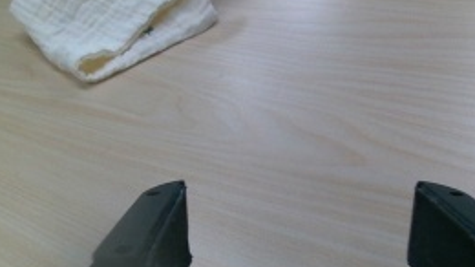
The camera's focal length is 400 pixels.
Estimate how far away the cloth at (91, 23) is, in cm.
29.8
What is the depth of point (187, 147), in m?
0.207
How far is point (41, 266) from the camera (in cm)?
16.8
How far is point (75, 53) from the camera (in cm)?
26.3
